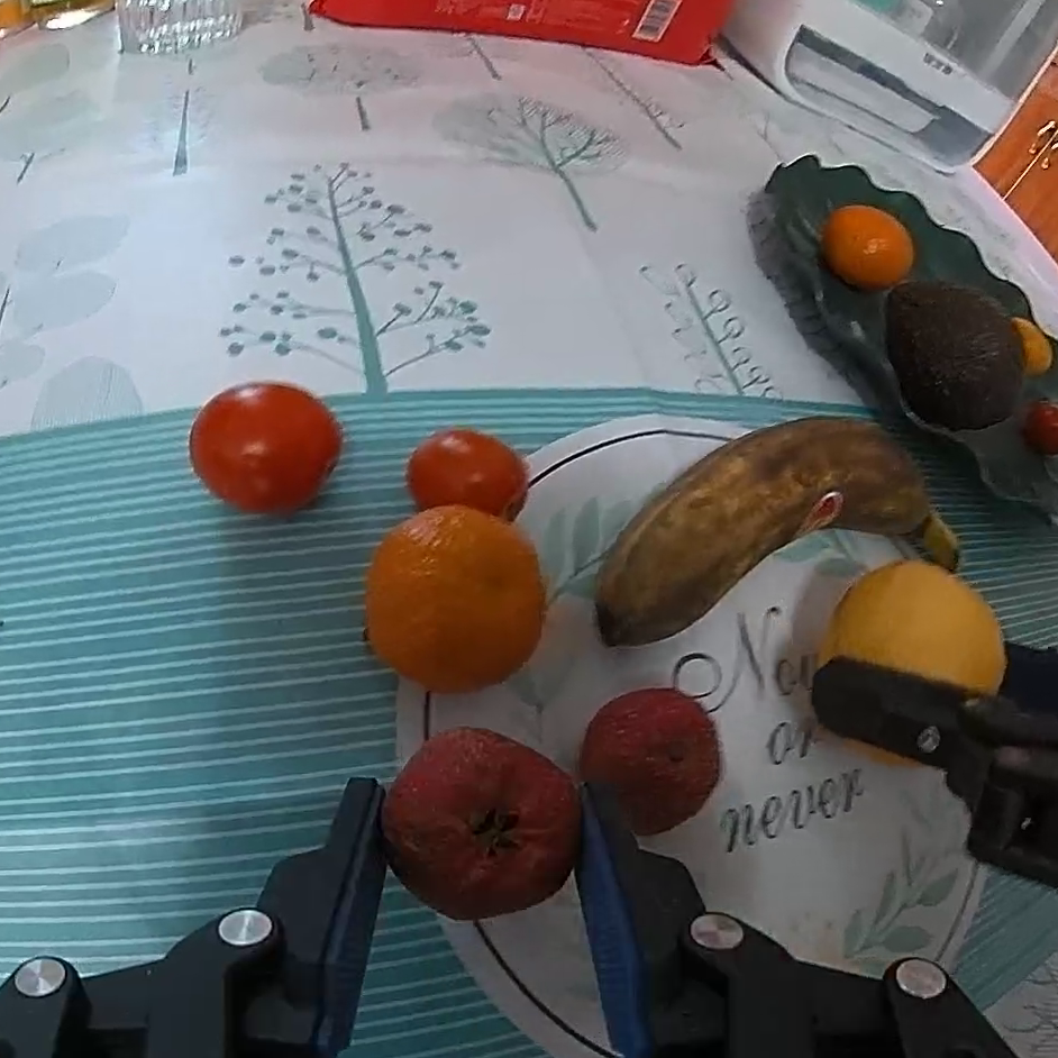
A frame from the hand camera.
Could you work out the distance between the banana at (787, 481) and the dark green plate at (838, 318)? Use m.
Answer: Approximately 0.115 m.
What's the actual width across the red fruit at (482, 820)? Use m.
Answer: Approximately 0.032 m.
